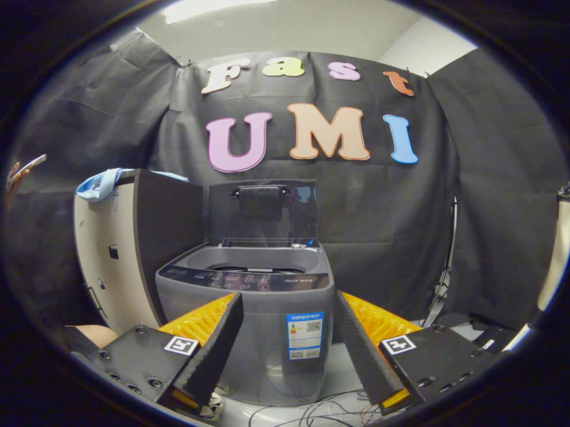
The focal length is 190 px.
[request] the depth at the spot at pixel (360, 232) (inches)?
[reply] roughly 29.3 inches
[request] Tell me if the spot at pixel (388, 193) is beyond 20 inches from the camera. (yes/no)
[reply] yes
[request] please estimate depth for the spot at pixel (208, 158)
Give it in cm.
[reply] roughly 77.1 centimeters
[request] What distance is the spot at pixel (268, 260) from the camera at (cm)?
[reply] roughly 52.9 centimeters
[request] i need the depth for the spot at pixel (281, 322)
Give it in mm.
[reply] roughly 278 millimeters
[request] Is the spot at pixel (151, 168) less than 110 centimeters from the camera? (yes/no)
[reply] yes
